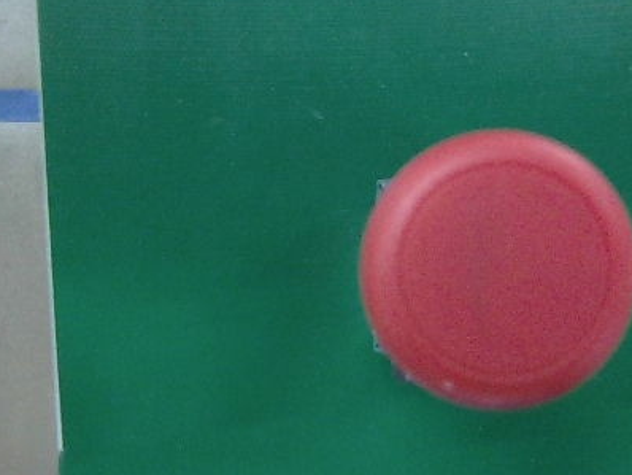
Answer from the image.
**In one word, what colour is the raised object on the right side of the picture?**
Red

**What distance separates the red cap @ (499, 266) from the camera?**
14.2 centimetres

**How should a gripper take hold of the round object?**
Gently, around its outer rim

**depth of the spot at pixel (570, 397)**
16.4 centimetres

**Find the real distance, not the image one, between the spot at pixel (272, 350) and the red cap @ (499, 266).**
5.5 centimetres

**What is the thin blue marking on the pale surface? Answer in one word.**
Stripe

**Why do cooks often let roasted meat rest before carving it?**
Resting helps the meat keep more of its juices when it is cut.

